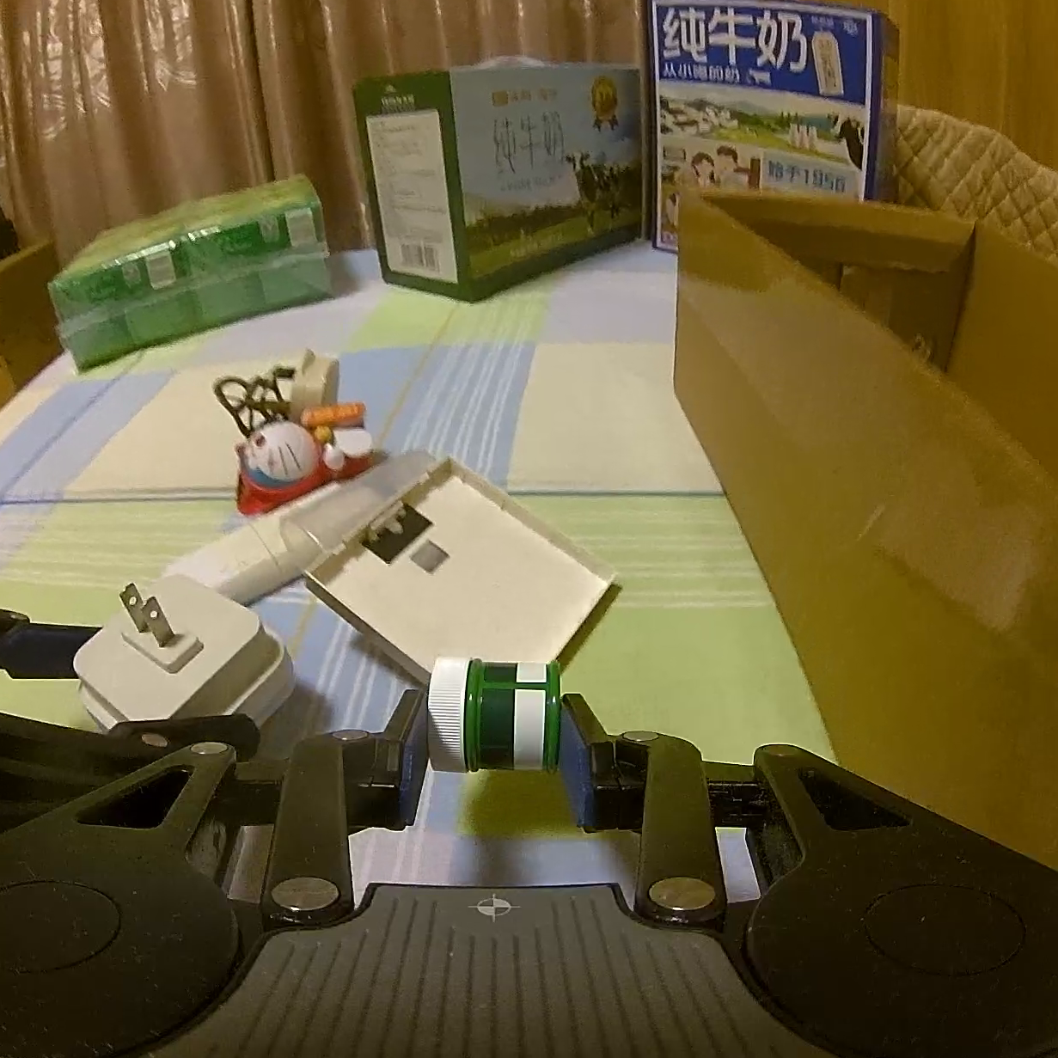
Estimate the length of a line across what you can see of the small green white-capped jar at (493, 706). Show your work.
Physical size ≈ 2.4 cm
Edges: (493, 663), (493, 768)
Size in the image = 768 − 663 = 105 px
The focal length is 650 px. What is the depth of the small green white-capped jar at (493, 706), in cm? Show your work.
Distance from the camera = focal length × physical size ÷ size in the image = 650 × 2.4 ÷ 105 = 14.9 cm
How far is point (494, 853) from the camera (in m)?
0.180
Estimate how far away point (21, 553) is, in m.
0.313
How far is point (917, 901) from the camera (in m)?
0.048
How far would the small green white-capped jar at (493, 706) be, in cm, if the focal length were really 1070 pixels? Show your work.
Distance from the camera = focal length × physical size ÷ size in the image = 1070 × 2.4 ÷ 105 = 24.5 cm
